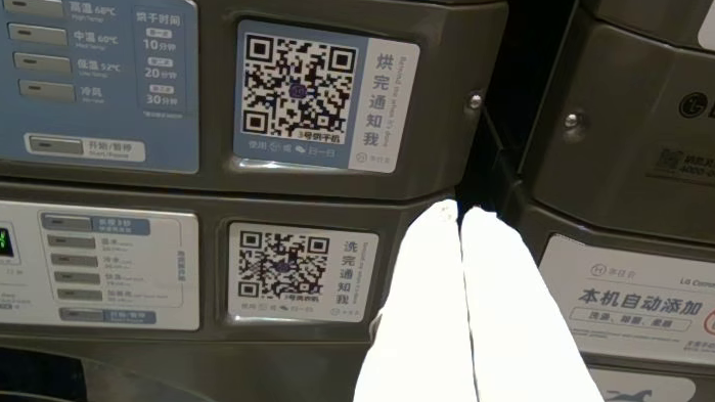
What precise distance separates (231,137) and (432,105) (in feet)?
0.39

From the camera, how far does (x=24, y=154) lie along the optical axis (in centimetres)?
39.8

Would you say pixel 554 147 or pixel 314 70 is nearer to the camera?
pixel 314 70

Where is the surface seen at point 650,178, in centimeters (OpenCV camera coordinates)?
(19.1, -1.5, 43.1)

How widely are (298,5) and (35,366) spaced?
0.35m

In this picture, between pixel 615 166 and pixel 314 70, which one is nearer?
pixel 314 70

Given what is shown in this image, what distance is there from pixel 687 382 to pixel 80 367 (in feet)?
1.64

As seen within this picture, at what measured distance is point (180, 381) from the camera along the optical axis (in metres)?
0.52

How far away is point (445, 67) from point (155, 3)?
158 mm

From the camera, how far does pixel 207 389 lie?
0.53 meters

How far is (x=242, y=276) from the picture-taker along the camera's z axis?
1.542ft

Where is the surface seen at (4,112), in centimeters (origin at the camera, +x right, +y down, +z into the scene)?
(-19.1, -4.7, 38.2)

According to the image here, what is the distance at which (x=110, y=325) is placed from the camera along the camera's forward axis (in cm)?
47.8

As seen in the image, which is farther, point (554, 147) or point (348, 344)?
point (348, 344)

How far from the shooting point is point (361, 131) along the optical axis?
0.41 metres

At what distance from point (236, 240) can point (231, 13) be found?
6.02 inches

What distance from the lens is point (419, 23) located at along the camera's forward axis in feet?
1.23

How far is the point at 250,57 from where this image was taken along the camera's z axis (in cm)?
37.9

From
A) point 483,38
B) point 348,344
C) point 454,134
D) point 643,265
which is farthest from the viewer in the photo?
point 348,344

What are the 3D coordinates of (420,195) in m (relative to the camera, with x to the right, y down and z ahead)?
(0.042, -0.003, 0.446)

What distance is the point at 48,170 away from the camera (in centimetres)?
40.4

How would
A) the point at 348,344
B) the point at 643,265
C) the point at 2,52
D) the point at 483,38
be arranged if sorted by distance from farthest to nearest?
the point at 348,344, the point at 643,265, the point at 483,38, the point at 2,52

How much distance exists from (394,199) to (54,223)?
212 mm
